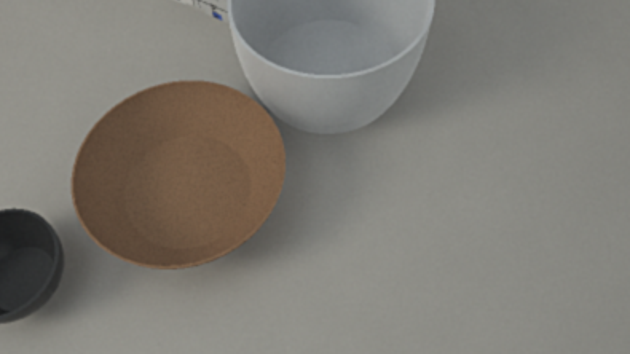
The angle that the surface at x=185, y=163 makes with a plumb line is 90 degrees.
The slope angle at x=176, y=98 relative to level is 59 degrees.
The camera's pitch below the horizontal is 61 degrees.
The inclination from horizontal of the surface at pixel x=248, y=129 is 49 degrees.
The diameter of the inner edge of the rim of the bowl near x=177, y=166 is 0.150 meters.
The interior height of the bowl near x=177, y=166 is 0.035 meters.
